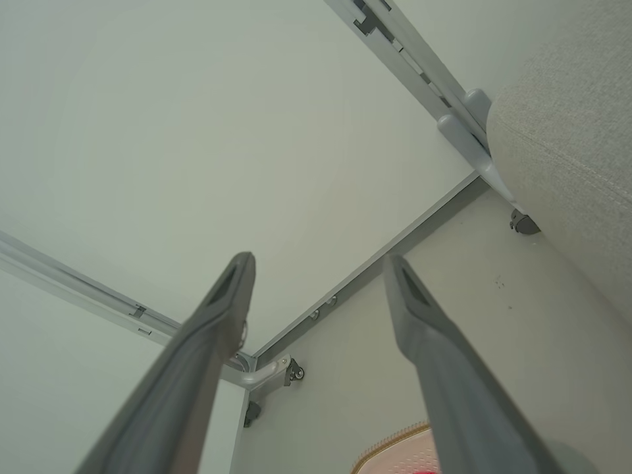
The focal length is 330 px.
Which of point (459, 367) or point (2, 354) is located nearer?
point (459, 367)

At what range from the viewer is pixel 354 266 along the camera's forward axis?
916mm

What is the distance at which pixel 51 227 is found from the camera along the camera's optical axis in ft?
2.736

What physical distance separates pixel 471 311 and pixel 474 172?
32.6cm

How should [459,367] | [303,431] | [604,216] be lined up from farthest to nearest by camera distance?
1. [303,431]
2. [604,216]
3. [459,367]

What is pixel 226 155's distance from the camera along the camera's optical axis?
2.418ft

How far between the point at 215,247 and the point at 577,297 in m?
0.785

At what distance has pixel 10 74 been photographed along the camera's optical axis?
62.3 cm

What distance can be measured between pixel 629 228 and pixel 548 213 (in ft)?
0.383

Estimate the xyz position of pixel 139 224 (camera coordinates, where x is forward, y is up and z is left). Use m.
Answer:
(0.836, 0.034, 0.465)

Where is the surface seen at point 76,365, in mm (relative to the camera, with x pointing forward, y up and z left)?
(747, -309, 576)

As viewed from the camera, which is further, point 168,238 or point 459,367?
point 168,238

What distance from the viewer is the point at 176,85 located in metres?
0.654

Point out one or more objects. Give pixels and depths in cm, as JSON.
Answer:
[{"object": "seat", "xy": [624, 131], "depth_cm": 23.5}]

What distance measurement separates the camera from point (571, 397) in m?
0.450

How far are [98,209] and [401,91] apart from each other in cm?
78.2

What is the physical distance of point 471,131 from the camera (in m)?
0.706

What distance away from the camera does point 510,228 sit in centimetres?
68.1
